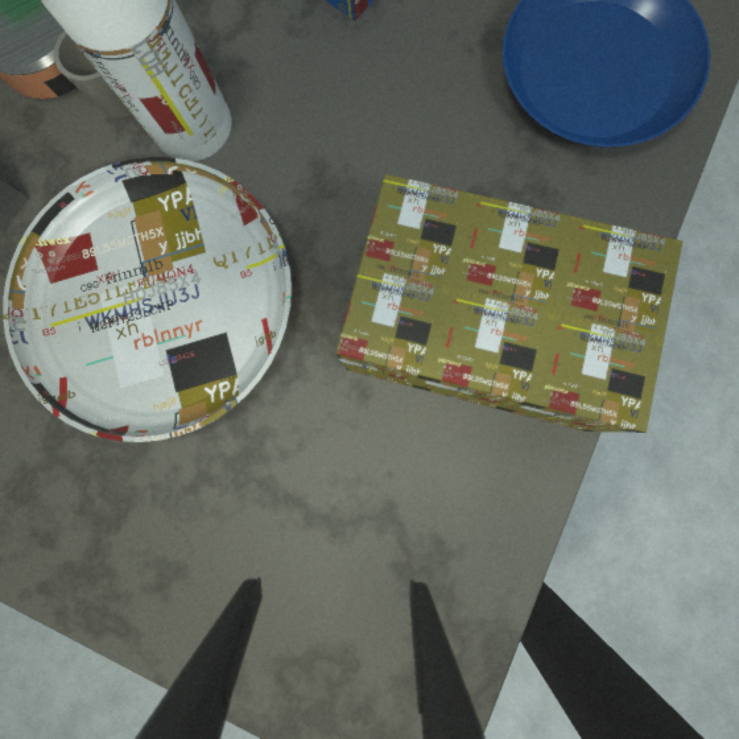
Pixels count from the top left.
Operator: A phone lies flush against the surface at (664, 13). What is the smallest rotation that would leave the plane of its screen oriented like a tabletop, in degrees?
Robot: 40
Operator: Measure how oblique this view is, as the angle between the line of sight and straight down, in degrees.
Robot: 7
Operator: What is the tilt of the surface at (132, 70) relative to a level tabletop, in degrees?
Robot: 90
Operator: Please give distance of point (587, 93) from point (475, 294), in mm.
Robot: 226
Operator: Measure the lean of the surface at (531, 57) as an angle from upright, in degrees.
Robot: 90
